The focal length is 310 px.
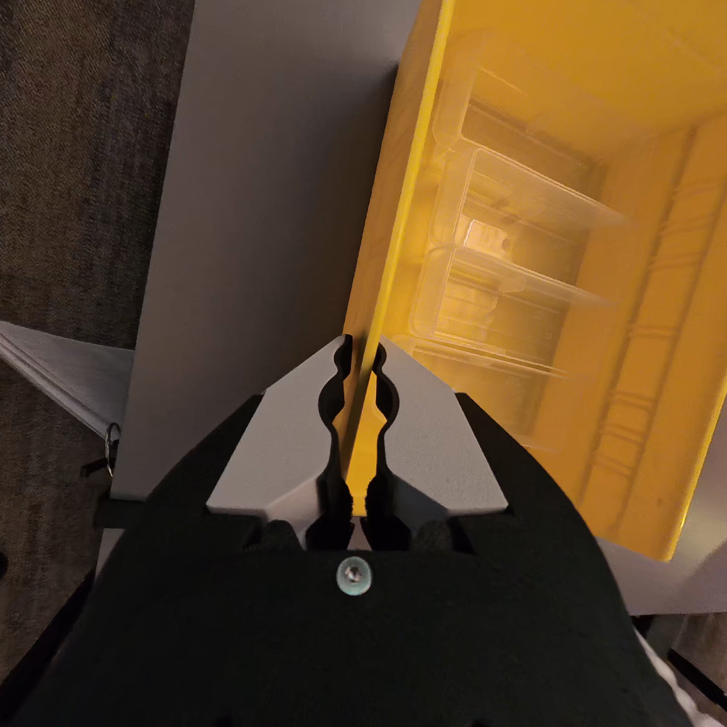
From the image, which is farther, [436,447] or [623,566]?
[623,566]

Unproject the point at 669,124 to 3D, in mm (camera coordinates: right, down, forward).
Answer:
(199, -155, 198)

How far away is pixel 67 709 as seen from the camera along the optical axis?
0.126 ft

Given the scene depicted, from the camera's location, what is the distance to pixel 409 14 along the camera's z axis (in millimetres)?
193

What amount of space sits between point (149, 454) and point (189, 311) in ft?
0.310

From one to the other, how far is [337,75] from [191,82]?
8.5 cm

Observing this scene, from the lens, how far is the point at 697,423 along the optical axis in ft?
0.581

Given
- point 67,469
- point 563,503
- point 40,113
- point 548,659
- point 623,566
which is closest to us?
point 548,659

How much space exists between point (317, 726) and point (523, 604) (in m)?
0.032

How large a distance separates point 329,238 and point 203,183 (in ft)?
0.255

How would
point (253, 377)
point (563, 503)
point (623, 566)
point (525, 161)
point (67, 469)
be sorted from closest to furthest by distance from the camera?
point (563, 503), point (253, 377), point (525, 161), point (623, 566), point (67, 469)

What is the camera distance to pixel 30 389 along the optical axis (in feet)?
2.526

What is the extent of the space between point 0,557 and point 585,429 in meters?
1.333

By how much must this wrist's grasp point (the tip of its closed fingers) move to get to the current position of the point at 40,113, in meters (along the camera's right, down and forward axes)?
(-0.730, -0.551, 0.537)

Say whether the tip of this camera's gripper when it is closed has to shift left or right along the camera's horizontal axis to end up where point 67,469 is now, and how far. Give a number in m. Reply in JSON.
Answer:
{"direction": "left", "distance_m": 0.792}

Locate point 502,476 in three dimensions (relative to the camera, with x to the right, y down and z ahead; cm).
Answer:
(3.2, 2.6, 7.0)

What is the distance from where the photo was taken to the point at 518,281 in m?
0.222

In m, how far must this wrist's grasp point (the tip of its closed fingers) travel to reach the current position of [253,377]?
0.091

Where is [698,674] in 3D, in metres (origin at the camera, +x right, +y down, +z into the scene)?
(0.778, 0.722, 0.708)

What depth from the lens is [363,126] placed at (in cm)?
19.6

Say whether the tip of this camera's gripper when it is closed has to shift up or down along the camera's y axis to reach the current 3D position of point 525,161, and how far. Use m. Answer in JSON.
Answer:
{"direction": "up", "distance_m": 0.133}

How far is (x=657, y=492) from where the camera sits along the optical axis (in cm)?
18.8

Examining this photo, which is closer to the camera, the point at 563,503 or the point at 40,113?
the point at 563,503

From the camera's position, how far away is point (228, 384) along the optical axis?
0.651ft

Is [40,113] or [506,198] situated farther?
[40,113]

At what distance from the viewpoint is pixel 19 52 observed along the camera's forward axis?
0.667 metres

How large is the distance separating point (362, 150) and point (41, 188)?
3.099 ft
